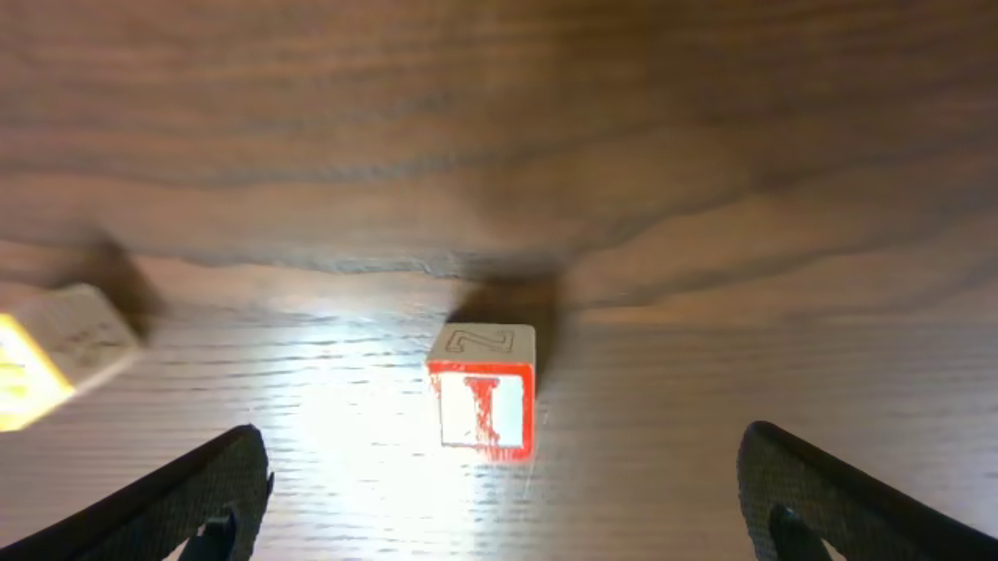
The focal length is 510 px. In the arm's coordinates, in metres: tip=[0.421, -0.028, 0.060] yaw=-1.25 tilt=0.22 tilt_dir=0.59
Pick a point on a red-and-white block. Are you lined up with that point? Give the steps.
Red-and-white block: pixel (484, 352)
Spot straight below the gripper: (503, 375)
Offset right in the picture ≈ -0.005 m
Offset up in the picture ≈ 0.004 m
Picture right, in the arm's axes = (cos(yaw), sin(yaw)) = (cos(-1.25), sin(-1.25)) = (0.315, -0.949)
Picture up, in the arm's axes = (-sin(yaw), cos(yaw)) = (0.949, 0.315)
Move = offset right · picture right + offset up · picture up = -0.005 · (0.315, -0.949) + 0.004 · (0.949, 0.315) = (0.002, 0.006) m
Target = tip + move = (0.421, -0.028) + (0.002, 0.006) = (0.423, -0.022) m
Distance to move = √(0.002² + 0.006²) = 0.006 m
Lined up (within 0.02 m)? 0.006 < 0.02, so yes
